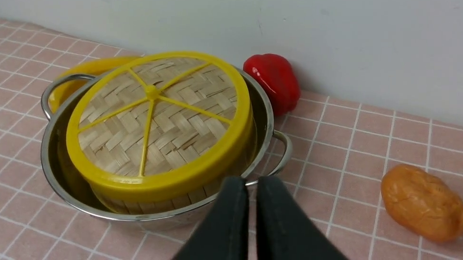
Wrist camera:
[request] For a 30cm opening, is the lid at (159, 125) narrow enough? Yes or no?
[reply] Yes
